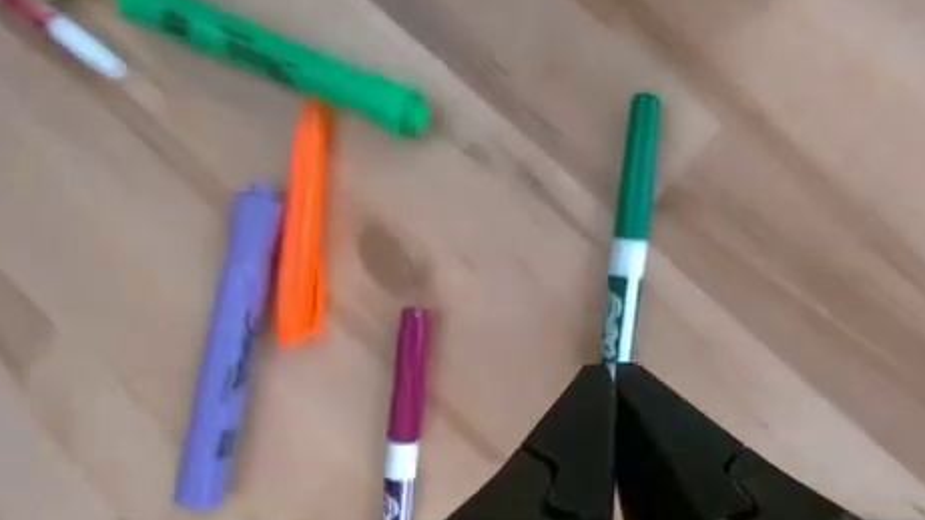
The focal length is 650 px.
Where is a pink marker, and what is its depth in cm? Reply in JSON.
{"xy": [109, 67], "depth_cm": 24.5}
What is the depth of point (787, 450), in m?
0.210
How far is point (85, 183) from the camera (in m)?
0.257
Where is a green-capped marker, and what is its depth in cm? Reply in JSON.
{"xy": [153, 5], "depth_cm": 22.8}
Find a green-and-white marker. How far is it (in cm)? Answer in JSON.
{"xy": [631, 247], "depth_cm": 20.9}
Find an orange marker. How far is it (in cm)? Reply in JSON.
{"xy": [299, 274], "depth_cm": 22.9}
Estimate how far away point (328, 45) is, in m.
0.234
